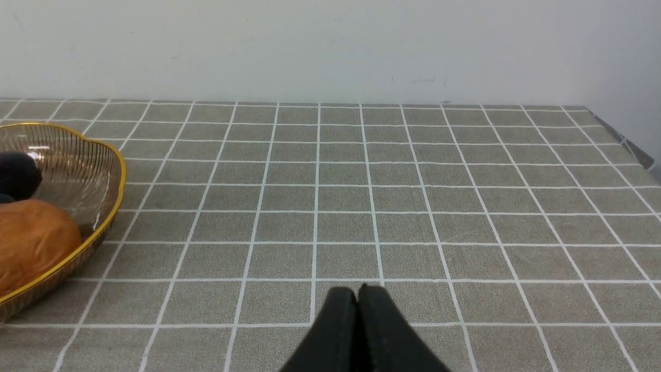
1. How far back from the lens is the potato at pixel (21, 240)? [m]
about 0.290 m
2. The point at (461, 64) — depth? [m]
about 0.545 m
3. How far does the potato at pixel (21, 240) sit from the point at (320, 275)? [m]
about 0.182 m
4. Depth reading at the point at (320, 275)? [m]
about 0.339 m
5. If I'm looking through this camera, how far away is the point at (511, 310)? [m]
about 0.317 m
6. between the point at (326, 162) and the point at (600, 331) which is further from camera
the point at (326, 162)
7. How far is the point at (511, 310) away from the point at (461, 64)? [m]
about 0.315 m
